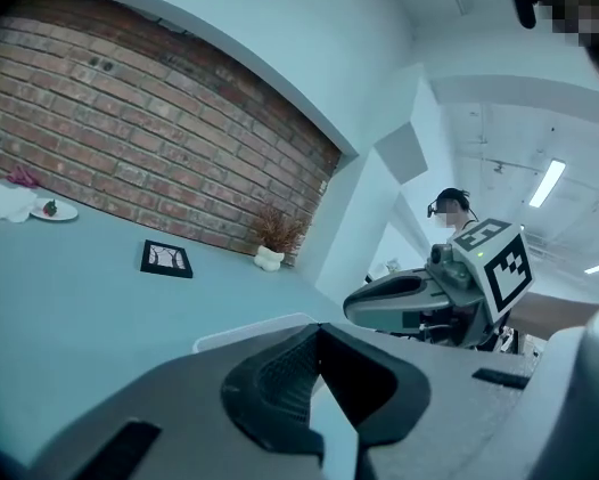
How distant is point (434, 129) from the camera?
780 millimetres

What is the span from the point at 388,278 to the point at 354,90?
2.972 feet

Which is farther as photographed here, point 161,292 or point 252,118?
point 252,118

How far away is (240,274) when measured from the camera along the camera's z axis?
51.3 centimetres

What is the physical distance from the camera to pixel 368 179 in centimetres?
79.2

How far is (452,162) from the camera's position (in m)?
1.89

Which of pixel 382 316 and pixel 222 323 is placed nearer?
pixel 382 316

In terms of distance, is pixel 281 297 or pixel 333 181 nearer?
pixel 281 297

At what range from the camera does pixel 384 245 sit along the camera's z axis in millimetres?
1494

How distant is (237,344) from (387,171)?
3.446 ft

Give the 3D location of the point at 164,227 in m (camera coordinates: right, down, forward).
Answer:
(-0.479, -0.044, 0.533)

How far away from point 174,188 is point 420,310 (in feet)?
2.33

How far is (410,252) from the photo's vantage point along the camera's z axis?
1991 millimetres

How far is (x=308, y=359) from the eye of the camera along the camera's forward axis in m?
0.08

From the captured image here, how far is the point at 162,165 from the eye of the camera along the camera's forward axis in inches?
18.71

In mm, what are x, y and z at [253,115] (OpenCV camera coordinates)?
(-190, -489, 589)

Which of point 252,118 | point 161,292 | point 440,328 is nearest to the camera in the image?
point 440,328

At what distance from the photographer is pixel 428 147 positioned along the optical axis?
2.544ft

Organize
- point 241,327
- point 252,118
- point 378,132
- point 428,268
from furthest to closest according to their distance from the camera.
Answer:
point 378,132, point 252,118, point 241,327, point 428,268

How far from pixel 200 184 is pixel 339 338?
666mm

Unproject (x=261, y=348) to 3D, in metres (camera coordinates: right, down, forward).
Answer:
(-0.018, 0.048, 0.069)

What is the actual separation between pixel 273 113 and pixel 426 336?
83.5cm

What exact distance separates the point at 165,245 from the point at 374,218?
0.93 meters
